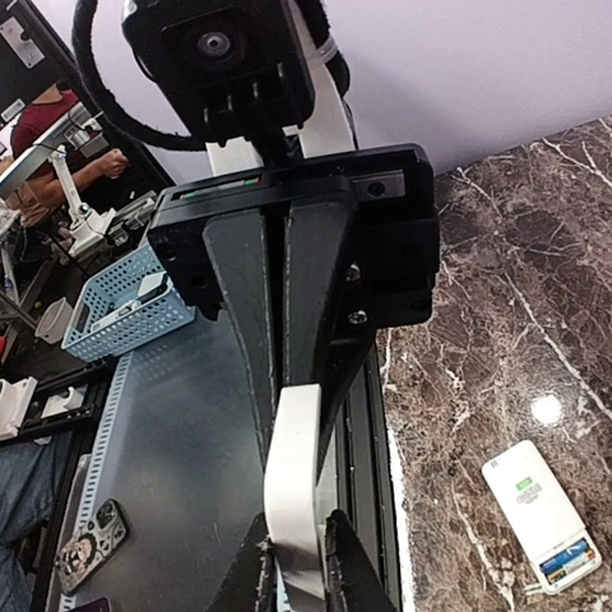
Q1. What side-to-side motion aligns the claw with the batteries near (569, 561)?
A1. Estimate: 217 millimeters to the right.

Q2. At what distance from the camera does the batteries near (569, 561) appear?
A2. 265 millimeters or so.

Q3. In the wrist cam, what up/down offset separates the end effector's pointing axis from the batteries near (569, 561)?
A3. 212 millimeters down in the tool frame.

